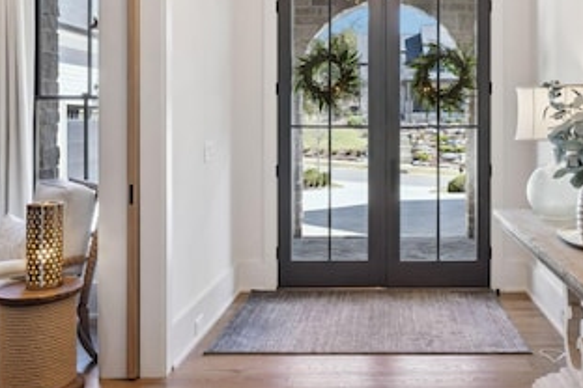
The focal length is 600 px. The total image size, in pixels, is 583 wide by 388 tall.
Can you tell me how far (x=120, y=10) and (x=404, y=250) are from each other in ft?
8.03

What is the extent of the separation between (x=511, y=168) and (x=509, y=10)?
1.10 meters

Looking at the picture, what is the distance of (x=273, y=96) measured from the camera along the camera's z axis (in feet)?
13.7

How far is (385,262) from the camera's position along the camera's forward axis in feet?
13.9

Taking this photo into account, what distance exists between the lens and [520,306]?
3.74 metres

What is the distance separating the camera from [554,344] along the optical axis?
3133mm

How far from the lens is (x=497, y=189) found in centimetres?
397

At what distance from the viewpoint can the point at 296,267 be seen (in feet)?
14.3

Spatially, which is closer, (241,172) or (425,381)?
(425,381)

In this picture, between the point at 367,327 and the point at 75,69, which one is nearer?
the point at 367,327

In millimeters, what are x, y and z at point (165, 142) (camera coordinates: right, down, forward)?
(-568, -250, 2887)

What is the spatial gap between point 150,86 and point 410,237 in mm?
2160

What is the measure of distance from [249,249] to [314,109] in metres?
1.07

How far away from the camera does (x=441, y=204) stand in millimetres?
4137

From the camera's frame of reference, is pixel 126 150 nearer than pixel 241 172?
Yes

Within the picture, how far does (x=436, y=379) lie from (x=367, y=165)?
5.65 ft

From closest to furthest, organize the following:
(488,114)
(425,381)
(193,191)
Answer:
(425,381) < (193,191) < (488,114)

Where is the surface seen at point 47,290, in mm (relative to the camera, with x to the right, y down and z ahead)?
(-1032, 398, 2867)

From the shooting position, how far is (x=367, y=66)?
13.3 ft

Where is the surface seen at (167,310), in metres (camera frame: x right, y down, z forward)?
(-0.55, 0.53, 2.99)

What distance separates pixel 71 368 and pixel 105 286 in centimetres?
36

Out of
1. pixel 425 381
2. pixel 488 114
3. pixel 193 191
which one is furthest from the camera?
pixel 488 114

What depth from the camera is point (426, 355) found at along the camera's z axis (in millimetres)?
3081
